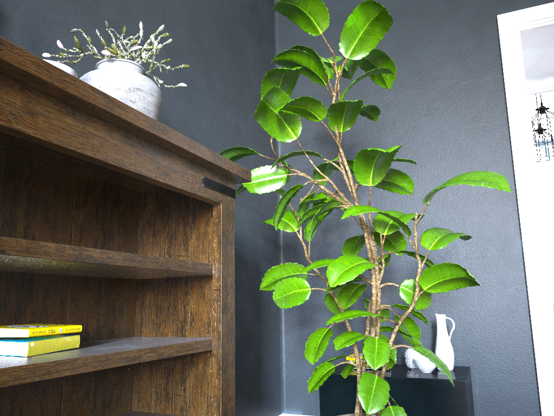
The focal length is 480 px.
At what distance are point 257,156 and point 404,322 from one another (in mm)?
1438

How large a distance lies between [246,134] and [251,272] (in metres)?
0.79

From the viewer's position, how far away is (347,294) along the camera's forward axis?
5.88 feet

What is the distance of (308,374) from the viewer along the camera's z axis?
282 cm

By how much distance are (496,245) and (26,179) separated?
222 centimetres

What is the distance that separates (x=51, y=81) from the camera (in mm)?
902

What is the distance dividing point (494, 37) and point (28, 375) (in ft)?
9.17

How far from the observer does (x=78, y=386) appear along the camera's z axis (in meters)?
1.43

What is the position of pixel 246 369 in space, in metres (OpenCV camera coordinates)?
(-0.16, 0.79, 2.49)

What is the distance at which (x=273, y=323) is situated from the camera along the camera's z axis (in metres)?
2.84

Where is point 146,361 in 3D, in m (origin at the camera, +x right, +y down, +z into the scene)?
(-0.32, 0.36, 1.19)

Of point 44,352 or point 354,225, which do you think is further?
point 354,225

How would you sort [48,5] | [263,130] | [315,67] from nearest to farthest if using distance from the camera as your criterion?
[48,5] → [315,67] → [263,130]

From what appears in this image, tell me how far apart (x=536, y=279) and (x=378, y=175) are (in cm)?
122

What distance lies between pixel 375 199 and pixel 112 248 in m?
1.68

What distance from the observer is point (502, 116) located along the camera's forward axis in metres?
2.62

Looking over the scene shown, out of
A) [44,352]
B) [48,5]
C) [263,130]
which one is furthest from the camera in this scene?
[263,130]

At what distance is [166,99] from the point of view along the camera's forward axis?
2049 millimetres

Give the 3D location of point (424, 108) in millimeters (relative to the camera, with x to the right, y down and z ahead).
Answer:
(862, -623, 2794)

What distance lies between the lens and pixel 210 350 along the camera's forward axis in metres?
1.54

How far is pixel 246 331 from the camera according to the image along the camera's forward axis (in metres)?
2.52

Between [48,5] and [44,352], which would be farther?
[48,5]

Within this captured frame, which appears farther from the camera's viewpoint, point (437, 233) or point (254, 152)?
point (254, 152)
